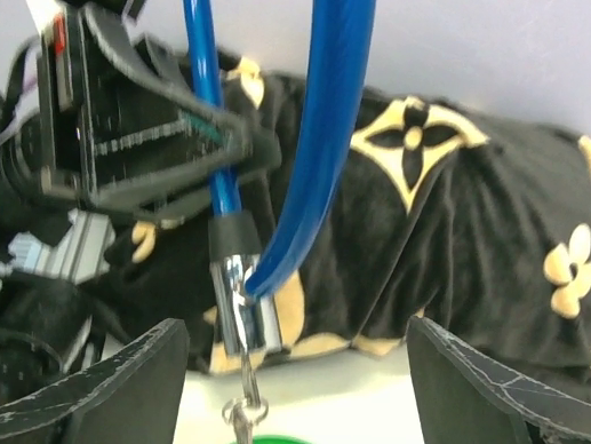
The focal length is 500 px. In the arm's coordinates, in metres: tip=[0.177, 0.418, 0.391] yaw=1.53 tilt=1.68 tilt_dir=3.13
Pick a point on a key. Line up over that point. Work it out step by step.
Key: at (242, 425)
Spot straight below the gripper: (297, 327)
Offset right in the image ≈ -0.005 m
Offset up in the image ≈ 0.018 m, ignoring height (the point only appears below the landing spot because of the viewpoint)
Image right, in the arm's axes = (cos(yaw), sin(yaw)) = (cos(1.53), sin(1.53)) = (0.041, 0.999)
Image up, in the arm's axes = (-sin(yaw), cos(yaw)) = (-0.999, 0.041)
Move = offset right × image right + offset up × image up = -0.005 × (0.041, 0.999) + 0.018 × (-0.999, 0.041) = (-0.018, -0.004) m
Goal = tip + move = (0.177, 0.418) + (-0.018, -0.004) = (0.159, 0.414) m
Length of the move = √((-0.018)² + (-0.004)²) = 0.018 m
Lined up before the move (within 0.02 m)? 0.018 < 0.02, so yes
